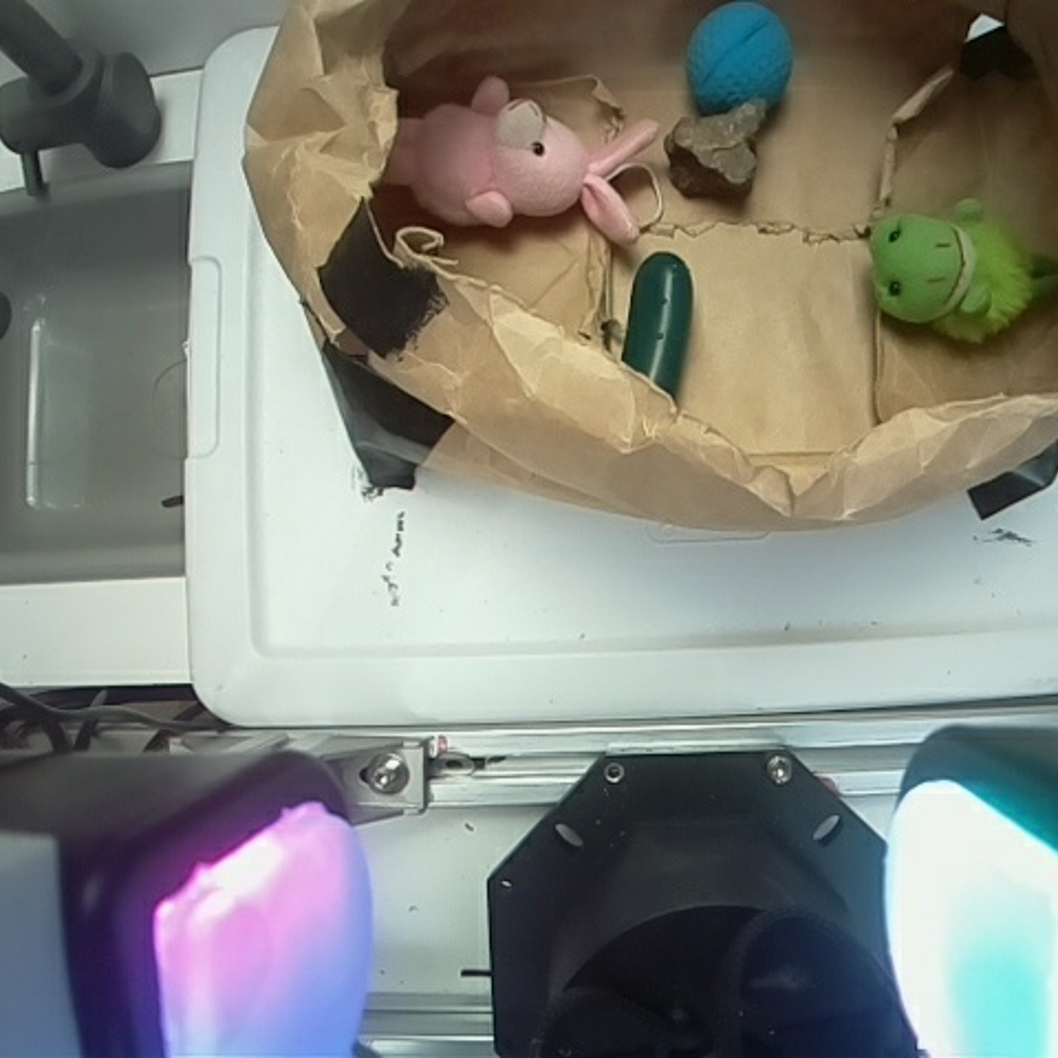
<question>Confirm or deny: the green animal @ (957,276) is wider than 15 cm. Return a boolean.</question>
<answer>false</answer>
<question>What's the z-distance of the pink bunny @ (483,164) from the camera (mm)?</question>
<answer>It's about 262 mm away.</answer>
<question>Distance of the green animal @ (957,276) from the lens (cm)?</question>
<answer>About 24.4 cm from the camera.</answer>
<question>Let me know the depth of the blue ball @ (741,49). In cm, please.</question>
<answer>25.4 cm or so.</answer>
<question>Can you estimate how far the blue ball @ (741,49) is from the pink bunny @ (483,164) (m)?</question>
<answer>It comes to 0.102 m.</answer>
